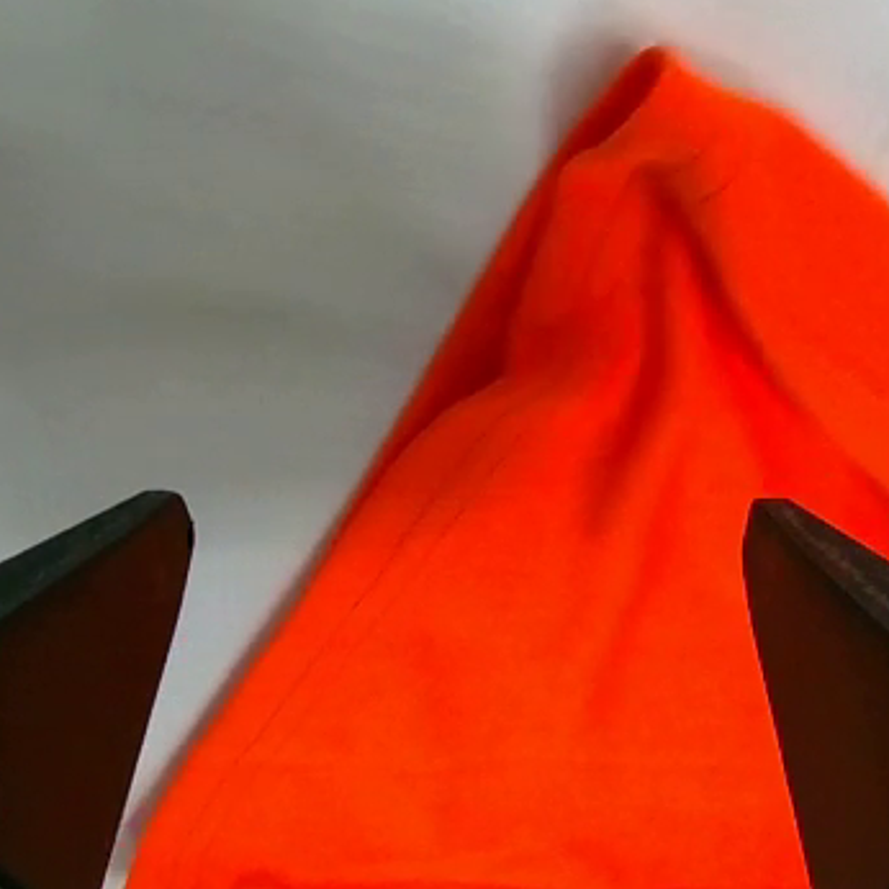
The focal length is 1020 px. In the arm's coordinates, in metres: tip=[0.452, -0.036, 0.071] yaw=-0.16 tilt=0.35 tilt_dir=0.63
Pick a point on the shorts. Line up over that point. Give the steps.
Shorts: pixel (723, 628)
Going straight down, the gripper lands at: (407, 318)
Gap right in the image ≈ 0.078 m
Gap up in the image ≈ -0.109 m
Image right, in the arm's axes = (cos(yaw), sin(yaw)) = (cos(-0.16), sin(-0.16)) = (0.987, -0.159)
Image up, in the arm's axes = (-sin(yaw), cos(yaw)) = (0.159, 0.987)
Move = gap right · image right + gap up · image up = 0.078 · (0.987, -0.159) + (-0.109) · (0.159, 0.987) = (0.060, -0.120) m
Target = tip + move = (0.452, -0.036) + (0.060, -0.120) = (0.512, -0.156) m
Length of the move = √(0.060² + (-0.120)²) = 0.134 m
Lined up to begin with (within 0.02 m)? 0.134 ≥ 0.02, so no
